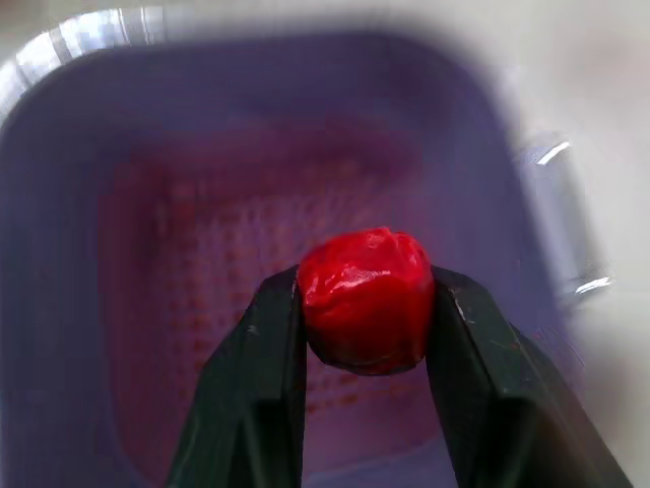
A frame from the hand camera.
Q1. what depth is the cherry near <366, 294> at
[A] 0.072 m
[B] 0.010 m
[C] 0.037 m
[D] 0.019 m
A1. A

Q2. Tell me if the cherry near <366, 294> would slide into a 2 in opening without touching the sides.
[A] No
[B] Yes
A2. B

